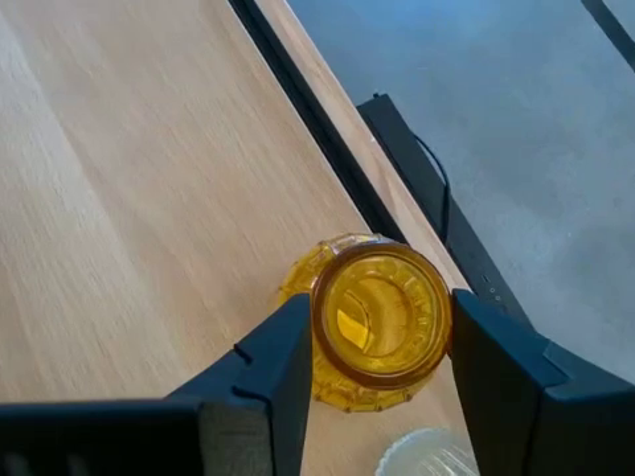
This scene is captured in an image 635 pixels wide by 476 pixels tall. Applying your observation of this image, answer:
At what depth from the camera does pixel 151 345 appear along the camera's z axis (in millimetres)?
204

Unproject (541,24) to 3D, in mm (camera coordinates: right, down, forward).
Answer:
(713, -680, 1318)

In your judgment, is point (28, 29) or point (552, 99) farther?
point (552, 99)

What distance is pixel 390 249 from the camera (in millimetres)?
107

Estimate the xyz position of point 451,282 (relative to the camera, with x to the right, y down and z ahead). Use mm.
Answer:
(80, 26, 250)

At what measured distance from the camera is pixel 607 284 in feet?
3.708

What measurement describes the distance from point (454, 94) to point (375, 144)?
1.097 metres

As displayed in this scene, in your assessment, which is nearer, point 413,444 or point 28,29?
point 413,444

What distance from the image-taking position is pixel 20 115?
0.740 feet

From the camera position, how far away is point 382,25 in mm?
1295

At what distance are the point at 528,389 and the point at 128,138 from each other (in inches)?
8.69

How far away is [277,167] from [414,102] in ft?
3.652

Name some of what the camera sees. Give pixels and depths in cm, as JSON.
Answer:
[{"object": "upright yellow vase", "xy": [373, 324], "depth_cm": 10.6}]

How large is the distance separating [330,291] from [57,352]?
16.1 centimetres

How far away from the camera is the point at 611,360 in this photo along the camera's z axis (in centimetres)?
108.4

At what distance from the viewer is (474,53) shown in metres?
1.282

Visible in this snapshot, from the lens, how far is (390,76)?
1253 millimetres

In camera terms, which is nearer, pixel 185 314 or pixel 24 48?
pixel 185 314
